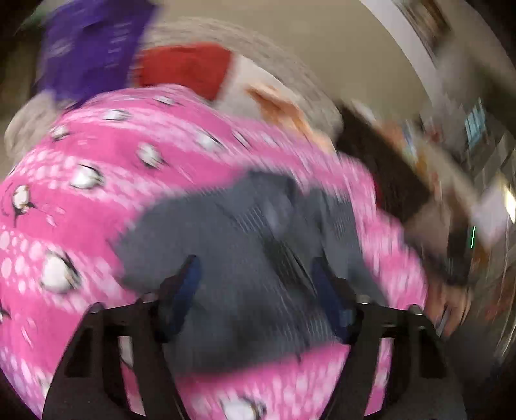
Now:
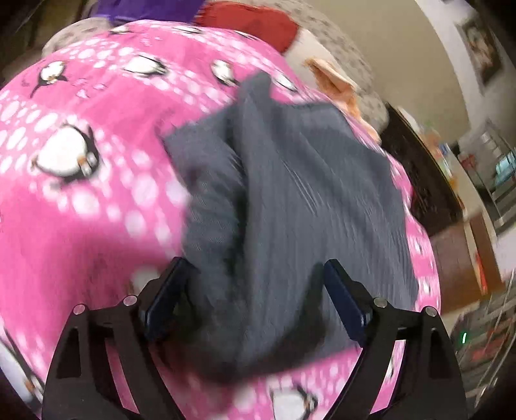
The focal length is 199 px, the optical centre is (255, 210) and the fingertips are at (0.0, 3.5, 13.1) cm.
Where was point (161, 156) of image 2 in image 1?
[115, 261]
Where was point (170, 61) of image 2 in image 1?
[105, 164]
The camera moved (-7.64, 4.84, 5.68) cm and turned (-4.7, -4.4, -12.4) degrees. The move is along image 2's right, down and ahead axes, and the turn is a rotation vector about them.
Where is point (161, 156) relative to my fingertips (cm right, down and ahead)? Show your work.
In image 1: (115, 261)
Lens distortion: too large to triangulate
Estimated depth: about 13.1 cm
Right of the camera: about -6.9 cm
Down from the camera: about -4.0 cm
From the fingertips = (right, down, depth) - fingertips = (-6.9, -4.0, 13.1) - (0.0, 3.5, 13.1) = (-6.9, -7.5, 0.0) cm
If I closed now, would that point be between the fingertips? no
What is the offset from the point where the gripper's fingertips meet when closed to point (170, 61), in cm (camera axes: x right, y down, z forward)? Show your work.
In image 1: (105, 164)
Lens distortion: too large to triangulate
Estimated depth: about 17.0 cm
Right of the camera: about -10.0 cm
Down from the camera: about -17.5 cm
From the fingertips = (right, down, depth) - fingertips = (-10.0, -17.5, 17.0) - (0.0, 3.5, 13.1) = (-10.0, -21.0, 3.9) cm
If I closed now, would that point be between the fingertips? no
